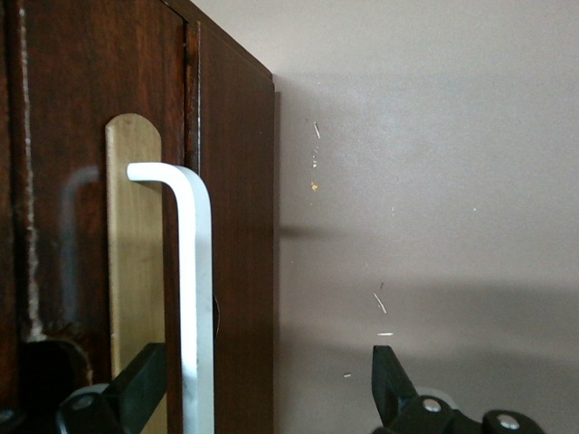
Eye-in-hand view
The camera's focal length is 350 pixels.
I'm wondering how far the spot at (x=412, y=279) is from the spot at (x=257, y=282).
A) 26.8 cm
B) 11.4 cm
C) 7.4 cm
D) 17.5 cm
B
Find the distance between the spot at (x=536, y=189) and the camera.
A) 22.8 cm
B) 107.7 cm
C) 49.5 cm
D) 234.3 cm
A
Measure how far the spot at (x=526, y=25) and the spot at (x=415, y=238) are from each other.
A) 29.2 cm
B) 8.3 cm
C) 15.5 cm
D) 4.4 cm
C
